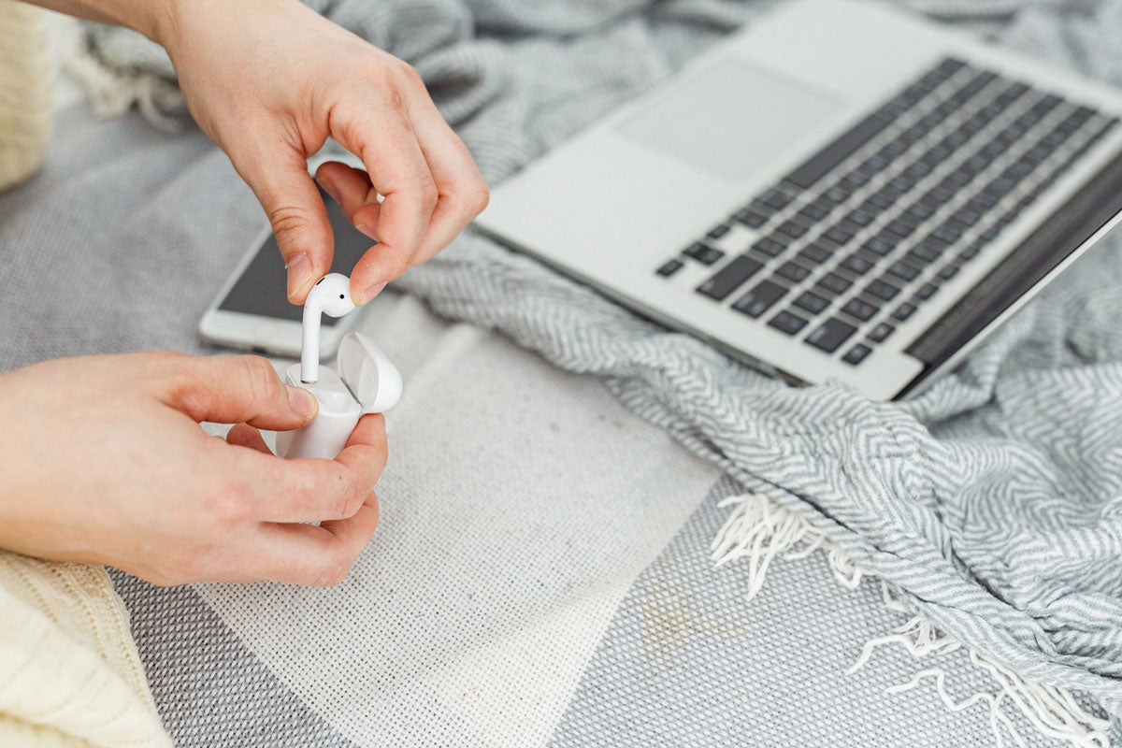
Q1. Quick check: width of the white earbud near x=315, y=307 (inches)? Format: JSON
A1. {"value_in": 0.5}

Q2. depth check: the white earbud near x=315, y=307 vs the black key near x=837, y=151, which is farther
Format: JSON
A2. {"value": "black key"}

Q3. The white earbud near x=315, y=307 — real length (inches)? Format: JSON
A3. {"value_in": 1.7}

